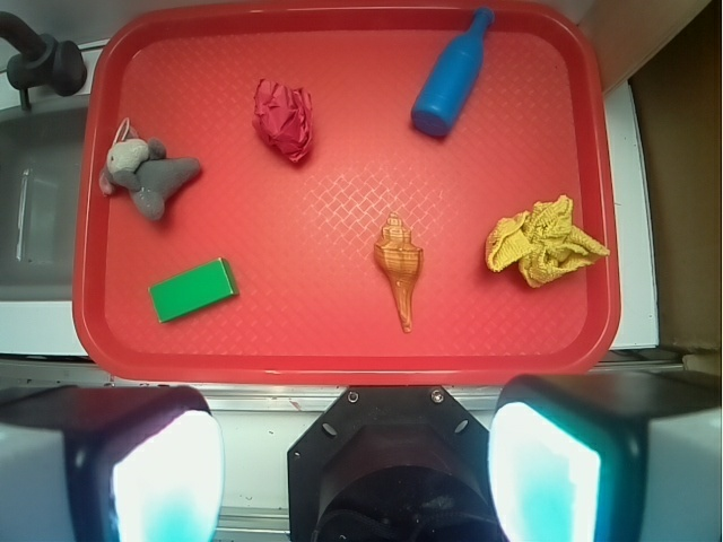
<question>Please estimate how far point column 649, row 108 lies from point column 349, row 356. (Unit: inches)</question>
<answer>12.1</answer>
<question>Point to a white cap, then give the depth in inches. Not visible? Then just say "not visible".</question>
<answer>not visible</answer>
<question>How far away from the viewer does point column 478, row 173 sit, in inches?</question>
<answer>10.9</answer>
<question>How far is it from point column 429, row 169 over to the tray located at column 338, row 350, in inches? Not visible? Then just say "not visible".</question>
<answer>6.0</answer>
